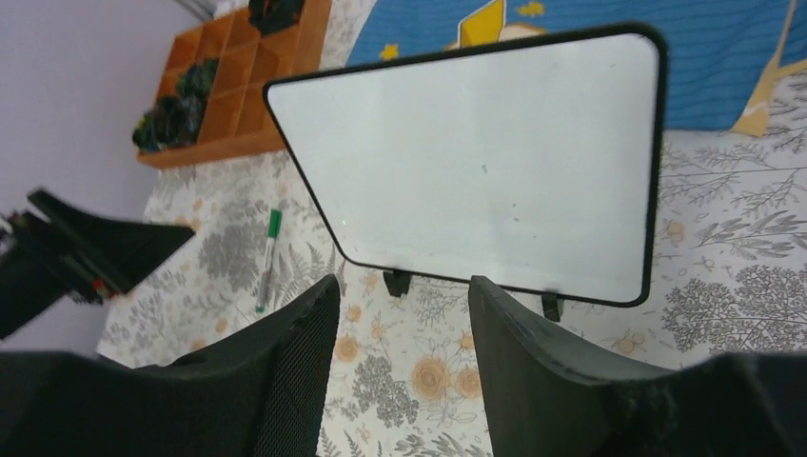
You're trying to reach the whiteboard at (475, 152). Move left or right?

right

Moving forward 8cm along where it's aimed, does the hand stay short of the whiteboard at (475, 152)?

yes

